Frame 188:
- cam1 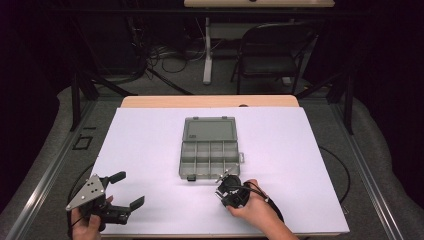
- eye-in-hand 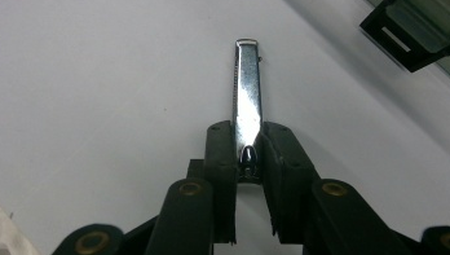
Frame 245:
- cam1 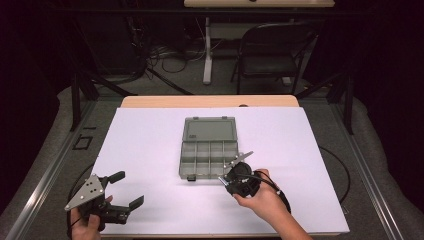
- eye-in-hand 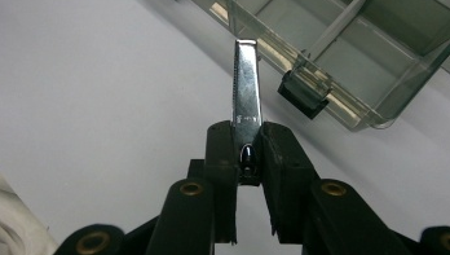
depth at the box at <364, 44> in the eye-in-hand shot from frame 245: 7 in
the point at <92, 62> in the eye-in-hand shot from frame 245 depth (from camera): 7 in
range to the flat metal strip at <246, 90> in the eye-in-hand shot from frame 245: 4 in
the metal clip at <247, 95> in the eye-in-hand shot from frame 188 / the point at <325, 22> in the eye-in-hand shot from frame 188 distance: 2 in
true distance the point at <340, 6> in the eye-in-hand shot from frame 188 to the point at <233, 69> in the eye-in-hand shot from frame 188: 2 in
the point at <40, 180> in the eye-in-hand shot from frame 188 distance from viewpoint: 5 in
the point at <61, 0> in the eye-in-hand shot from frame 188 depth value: 5 in
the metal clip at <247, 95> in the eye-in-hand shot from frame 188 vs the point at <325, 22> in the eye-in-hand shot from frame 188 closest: The metal clip at <247, 95> in the eye-in-hand shot from frame 188
